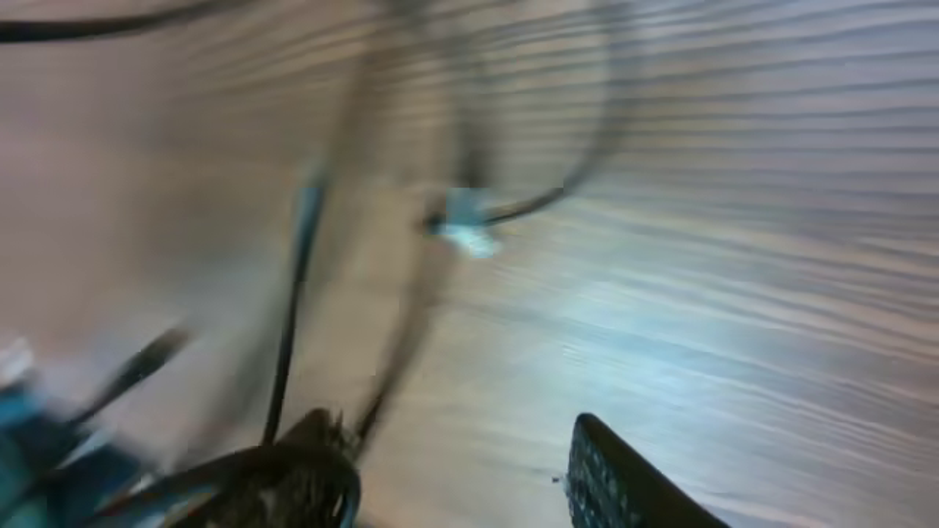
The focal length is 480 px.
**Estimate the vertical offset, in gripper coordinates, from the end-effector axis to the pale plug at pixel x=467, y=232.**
3.0 cm down

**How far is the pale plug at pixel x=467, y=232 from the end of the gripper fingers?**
19.3 cm

